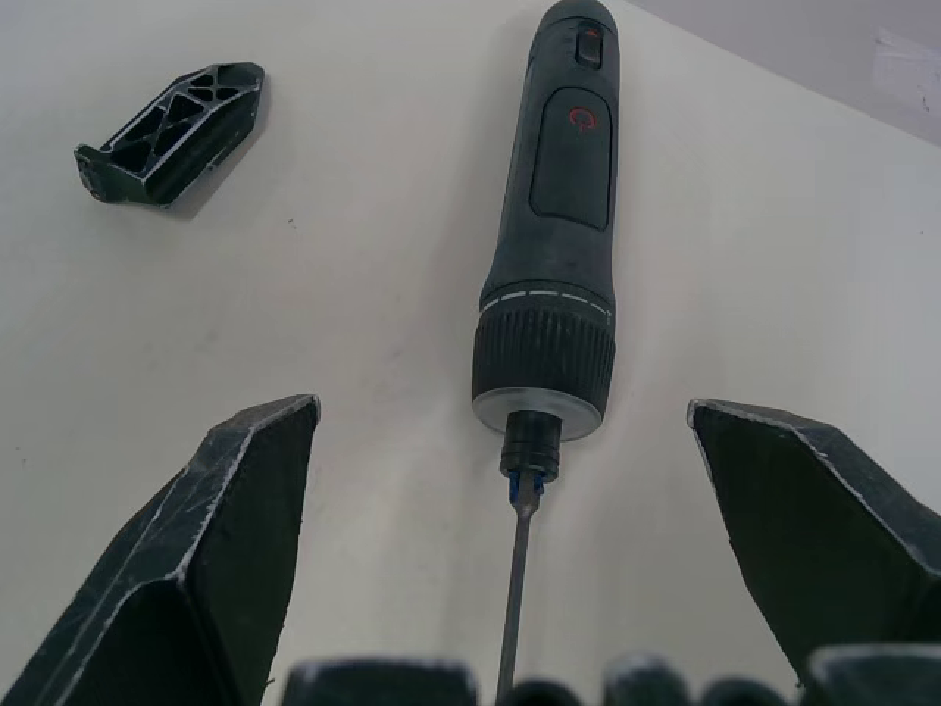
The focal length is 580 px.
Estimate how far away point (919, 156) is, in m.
0.237
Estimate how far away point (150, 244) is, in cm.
16.4
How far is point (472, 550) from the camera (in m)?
0.136
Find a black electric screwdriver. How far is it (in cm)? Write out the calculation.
Pixel: (544, 346)
Edge pixels: (475, 342), (614, 354)
Apparent span = √((614 − 475)² + (354 − 342)²) = 140 px
Real span ≈ 3.4 cm
Distance = focal length × real span / apparent span = 580 × 3.4 / 140 = 14.1 cm
